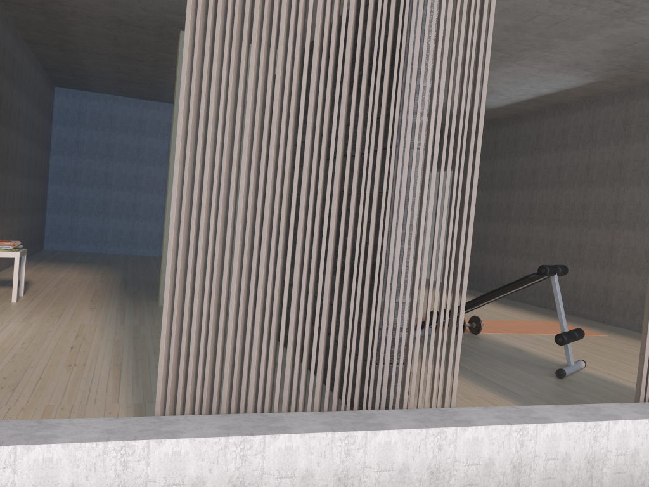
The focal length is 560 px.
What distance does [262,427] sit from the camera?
1749mm

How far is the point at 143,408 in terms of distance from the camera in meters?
2.55

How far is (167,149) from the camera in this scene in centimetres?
1016

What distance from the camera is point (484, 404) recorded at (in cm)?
305

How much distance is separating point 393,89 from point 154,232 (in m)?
8.86

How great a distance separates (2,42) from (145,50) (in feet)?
5.05

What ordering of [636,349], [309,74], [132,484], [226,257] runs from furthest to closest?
[636,349]
[309,74]
[226,257]
[132,484]

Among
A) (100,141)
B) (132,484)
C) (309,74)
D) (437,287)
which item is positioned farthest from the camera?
(100,141)

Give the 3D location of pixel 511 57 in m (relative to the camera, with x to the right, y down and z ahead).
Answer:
(1.93, -1.92, 5.79)

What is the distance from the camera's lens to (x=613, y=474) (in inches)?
84.5

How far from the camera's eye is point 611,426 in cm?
213

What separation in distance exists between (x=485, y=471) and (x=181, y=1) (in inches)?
184

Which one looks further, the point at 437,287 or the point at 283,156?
the point at 437,287

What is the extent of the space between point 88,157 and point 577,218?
784 cm

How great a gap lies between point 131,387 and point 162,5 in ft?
12.5

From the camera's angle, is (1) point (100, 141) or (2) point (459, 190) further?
(1) point (100, 141)

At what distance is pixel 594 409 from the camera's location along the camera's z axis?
2.25 metres

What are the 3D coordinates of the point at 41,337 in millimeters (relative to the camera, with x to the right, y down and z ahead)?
(-1844, 609, 3662)

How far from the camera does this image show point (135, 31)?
6.06 metres

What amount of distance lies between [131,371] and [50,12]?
14.3ft

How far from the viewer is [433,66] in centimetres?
206

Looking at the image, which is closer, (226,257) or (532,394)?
(226,257)

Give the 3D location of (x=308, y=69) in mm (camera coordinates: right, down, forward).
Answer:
(-108, -1211, 3913)
